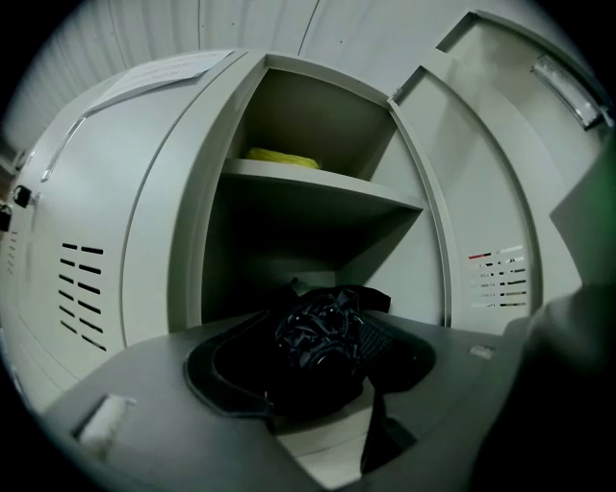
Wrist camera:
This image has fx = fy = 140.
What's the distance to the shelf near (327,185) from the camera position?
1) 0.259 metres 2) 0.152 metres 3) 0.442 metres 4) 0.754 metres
2
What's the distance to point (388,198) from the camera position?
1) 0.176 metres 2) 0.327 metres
1
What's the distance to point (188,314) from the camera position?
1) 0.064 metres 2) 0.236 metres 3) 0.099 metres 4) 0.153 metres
1
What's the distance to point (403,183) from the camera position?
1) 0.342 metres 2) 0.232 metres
2
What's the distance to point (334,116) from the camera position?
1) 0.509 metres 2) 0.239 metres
2
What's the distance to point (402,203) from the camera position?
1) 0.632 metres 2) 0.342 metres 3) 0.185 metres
3
